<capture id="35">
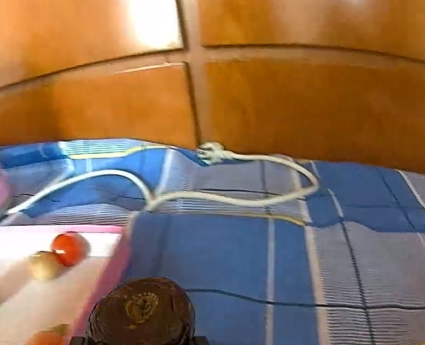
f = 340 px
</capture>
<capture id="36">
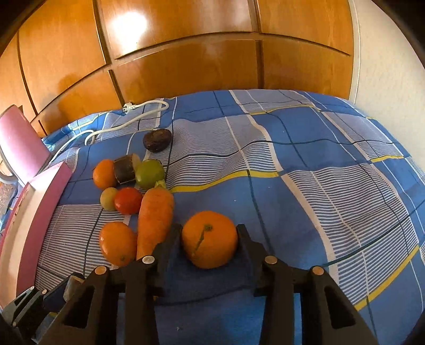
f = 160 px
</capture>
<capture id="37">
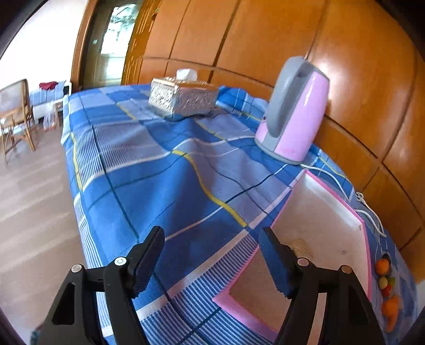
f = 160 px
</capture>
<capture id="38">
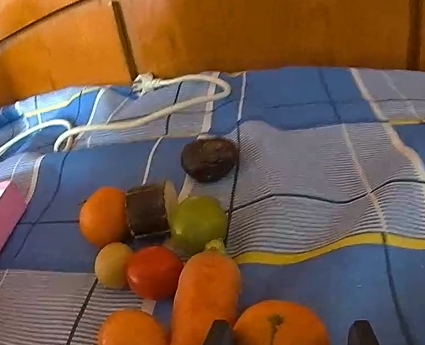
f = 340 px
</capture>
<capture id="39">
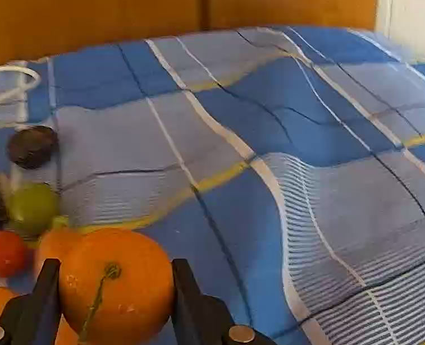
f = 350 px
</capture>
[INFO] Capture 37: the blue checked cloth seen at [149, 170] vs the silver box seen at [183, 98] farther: the silver box
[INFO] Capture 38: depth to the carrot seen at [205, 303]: 5.2 inches
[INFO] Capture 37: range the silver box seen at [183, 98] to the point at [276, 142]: 9.2 inches
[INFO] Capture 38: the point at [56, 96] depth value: 19.2 inches
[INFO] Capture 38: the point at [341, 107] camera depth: 12.3 inches
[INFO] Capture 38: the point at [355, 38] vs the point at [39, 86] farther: the point at [39, 86]
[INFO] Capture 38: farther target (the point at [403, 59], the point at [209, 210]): the point at [403, 59]
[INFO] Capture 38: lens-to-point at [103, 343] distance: 5.0 inches
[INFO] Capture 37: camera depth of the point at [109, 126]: 10.0 inches
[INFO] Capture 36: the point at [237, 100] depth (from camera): 12.1 inches
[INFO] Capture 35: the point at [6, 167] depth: 19.4 inches
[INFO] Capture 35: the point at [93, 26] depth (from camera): 16.9 inches
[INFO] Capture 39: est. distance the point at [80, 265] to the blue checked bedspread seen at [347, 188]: 7.8 inches
